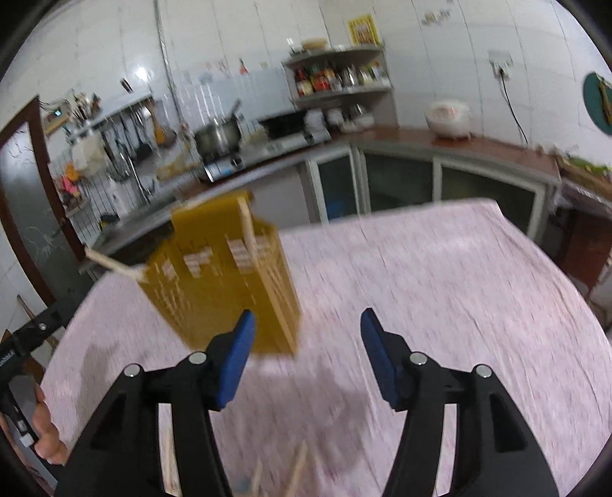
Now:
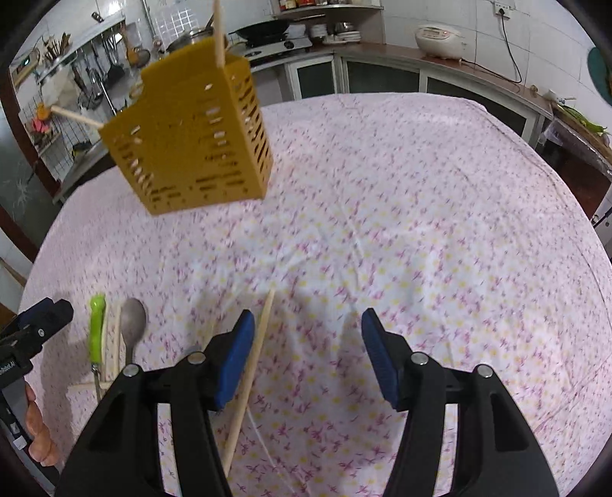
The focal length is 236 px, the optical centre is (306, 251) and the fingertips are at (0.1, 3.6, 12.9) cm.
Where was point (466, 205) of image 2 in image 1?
[471, 357]
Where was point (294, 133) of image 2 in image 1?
[320, 279]
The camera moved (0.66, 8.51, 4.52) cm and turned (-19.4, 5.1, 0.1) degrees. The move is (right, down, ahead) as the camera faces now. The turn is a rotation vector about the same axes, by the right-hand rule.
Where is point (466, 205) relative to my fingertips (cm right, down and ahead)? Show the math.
Match in image 1: (471, 357)
Lens distortion: too large to triangulate
Depth ~ 18.3 cm
Right of the camera ~ 15.1 cm
Down from the camera ~ -4.3 cm
Offset = (right, down, depth) - fingertips = (15.1, -4.3, 18.3) - (0.1, 3.6, 12.9) = (15.0, -7.9, 5.4) cm
Is that point where the fingertips would close? no
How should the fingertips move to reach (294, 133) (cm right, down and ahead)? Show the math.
Match in image 1: (320, 279)
Lens distortion: too large to triangulate
Depth ~ 29.1 cm
Right of the camera ~ -1.6 cm
Down from the camera ~ -15.9 cm
Offset = (right, down, depth) - fingertips = (-1.6, -15.9, 29.1) - (0.1, 3.6, 12.9) = (-1.7, -19.5, 16.2) cm
Is that point where the fingertips would close? no
